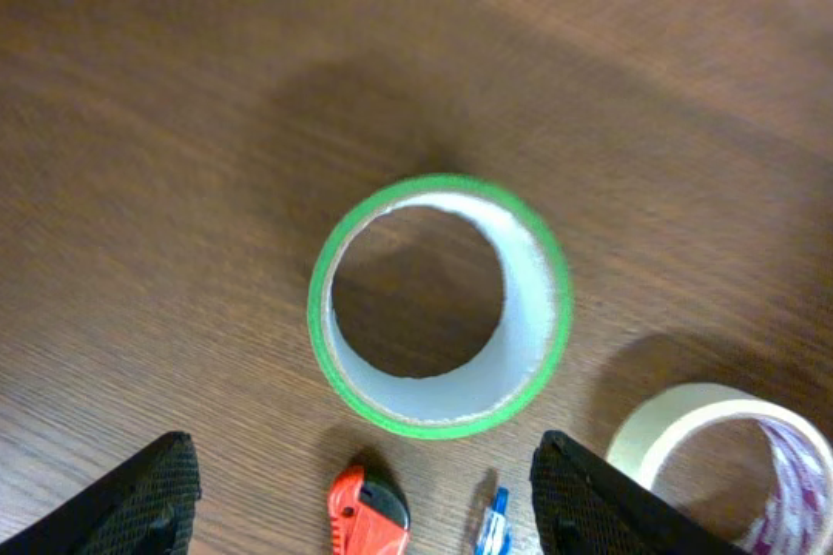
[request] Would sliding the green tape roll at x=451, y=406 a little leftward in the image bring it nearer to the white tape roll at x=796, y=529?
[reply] no
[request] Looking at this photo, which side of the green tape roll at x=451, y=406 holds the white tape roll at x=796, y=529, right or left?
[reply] right
